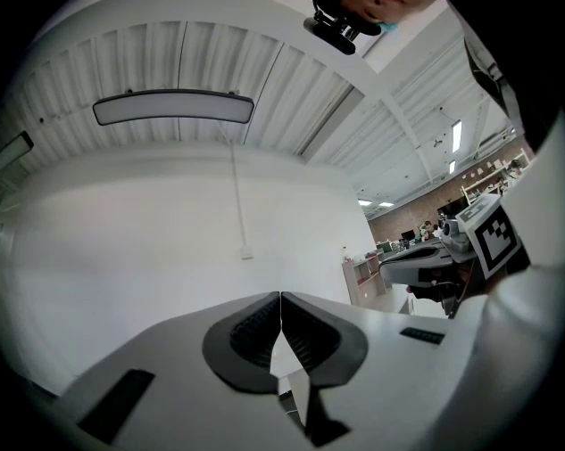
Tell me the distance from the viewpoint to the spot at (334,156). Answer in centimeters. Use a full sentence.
The distance from the camera to the spot at (334,156) is 200.7 centimeters.
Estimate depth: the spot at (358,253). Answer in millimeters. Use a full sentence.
From where the picture was taken, the spot at (358,253) is about 1595 millimeters away.
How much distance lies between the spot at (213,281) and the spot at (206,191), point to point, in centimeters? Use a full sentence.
The segment joining the spot at (213,281) and the spot at (206,191) has a length of 73.2 centimeters.
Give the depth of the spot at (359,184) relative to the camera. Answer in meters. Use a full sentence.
Seen from the camera, the spot at (359,184) lies at a depth of 3.036 meters.
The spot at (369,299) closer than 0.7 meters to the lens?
No.
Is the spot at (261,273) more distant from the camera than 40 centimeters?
Yes.
